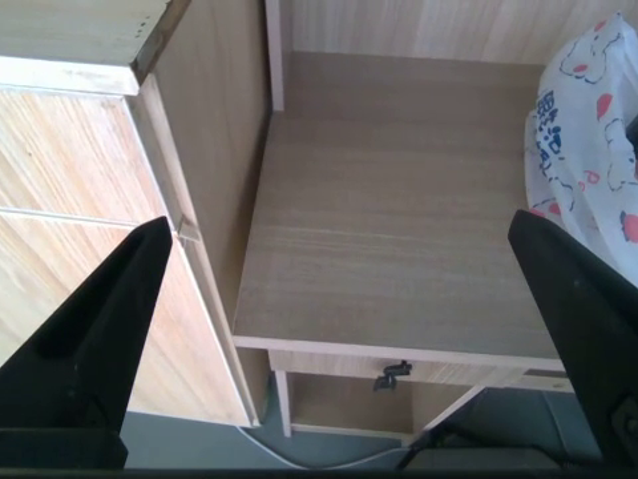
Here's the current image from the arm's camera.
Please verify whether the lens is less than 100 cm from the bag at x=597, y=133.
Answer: yes
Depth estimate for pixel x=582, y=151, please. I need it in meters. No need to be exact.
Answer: approx. 0.45 m
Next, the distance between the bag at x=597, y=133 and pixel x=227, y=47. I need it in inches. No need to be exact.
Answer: approx. 14 in
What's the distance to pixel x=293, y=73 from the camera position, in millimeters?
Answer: approx. 647 mm
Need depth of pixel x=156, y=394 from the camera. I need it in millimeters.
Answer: approx. 848 mm
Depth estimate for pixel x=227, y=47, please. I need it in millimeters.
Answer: approx. 392 mm
